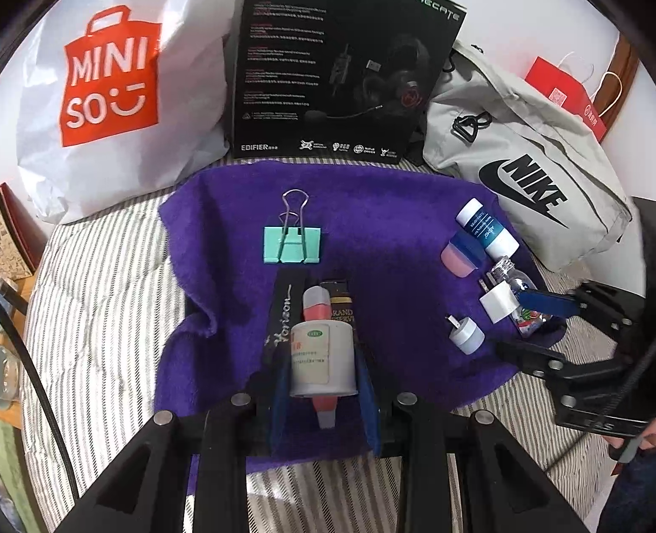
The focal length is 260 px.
The scene depth at point [530, 198] is 25 centimetres.
The depth of the headset box seen at [344, 74] is 20 centimetres.
The distance between the camera and the purple towel seen at [389, 226] comes out to 24 centimetres.
The distance between the camera and the Nike bag seen at [525, 158] comes out to 23 centimetres.
Between point [259, 189] and the small white labelled jar seen at [322, 345], the lens is nearest to the small white labelled jar seen at [322, 345].
Point [284, 236] is at a depth of 19 centimetres.
The distance separating the purple towel seen at [389, 226] and the Nike bag seen at [525, 158] is roughly 21 centimetres.
The vector from point [363, 156] to the headset box seen at [344, 74] has a length of 11 centimetres.
